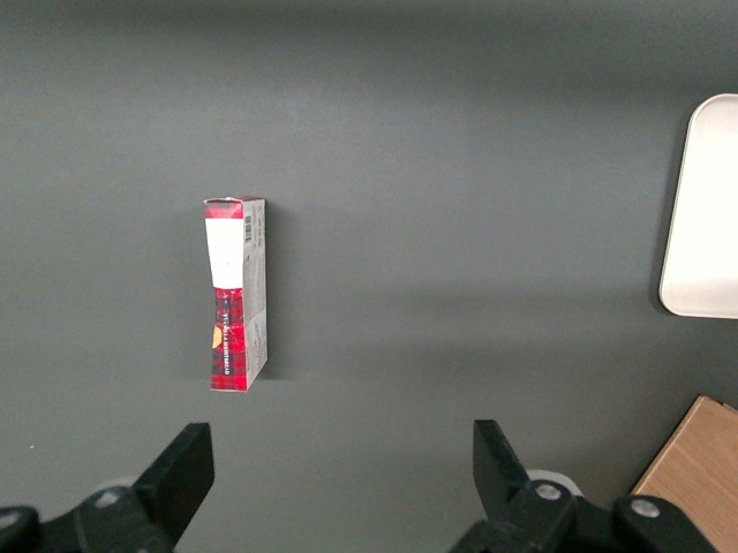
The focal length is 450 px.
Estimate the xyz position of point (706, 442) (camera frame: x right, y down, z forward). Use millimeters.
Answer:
(402, 193, 535)

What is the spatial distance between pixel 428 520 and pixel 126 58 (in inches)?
26.62

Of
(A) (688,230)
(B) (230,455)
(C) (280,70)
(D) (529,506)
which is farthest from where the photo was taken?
(B) (230,455)

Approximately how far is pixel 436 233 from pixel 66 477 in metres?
0.577

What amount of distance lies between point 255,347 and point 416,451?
256mm

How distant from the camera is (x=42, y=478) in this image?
586mm

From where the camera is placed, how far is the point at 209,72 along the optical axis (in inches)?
19.19

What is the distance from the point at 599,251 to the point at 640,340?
129mm

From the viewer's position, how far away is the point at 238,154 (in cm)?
50.4

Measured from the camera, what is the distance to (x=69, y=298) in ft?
1.759

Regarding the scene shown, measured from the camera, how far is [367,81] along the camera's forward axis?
0.491 meters

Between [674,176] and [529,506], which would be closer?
[529,506]

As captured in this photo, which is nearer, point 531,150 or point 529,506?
point 529,506

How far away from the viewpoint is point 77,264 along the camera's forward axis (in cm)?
52.7

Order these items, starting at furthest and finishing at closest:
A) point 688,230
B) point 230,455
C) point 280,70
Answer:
point 230,455, point 688,230, point 280,70

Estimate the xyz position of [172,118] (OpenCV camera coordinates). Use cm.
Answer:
(-22.3, -18.3, 49.5)

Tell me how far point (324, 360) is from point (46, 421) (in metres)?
0.367

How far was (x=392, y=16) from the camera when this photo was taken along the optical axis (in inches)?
18.81

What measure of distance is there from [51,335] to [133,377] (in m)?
0.109

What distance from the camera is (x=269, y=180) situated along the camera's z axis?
51.1 centimetres

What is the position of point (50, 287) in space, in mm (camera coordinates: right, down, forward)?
(-386, 6, 533)

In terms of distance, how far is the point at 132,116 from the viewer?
495mm
